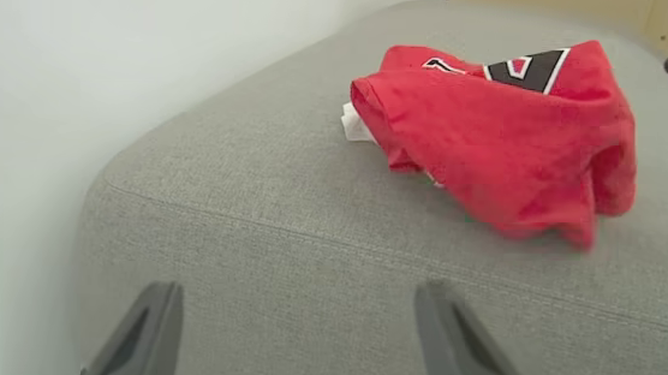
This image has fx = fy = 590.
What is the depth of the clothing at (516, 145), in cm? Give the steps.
Real span ≈ 15.5 cm
Edges: (383, 149), (633, 143)
Span in the image = √((633 - 383)² + (149 - 143)²) = 250 px
Depth = focal length × real span / span in the image = 590 × 15.5 / 250 = 36.6 cm
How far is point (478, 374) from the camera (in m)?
0.087
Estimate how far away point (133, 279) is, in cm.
44.7
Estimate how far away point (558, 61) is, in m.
0.348
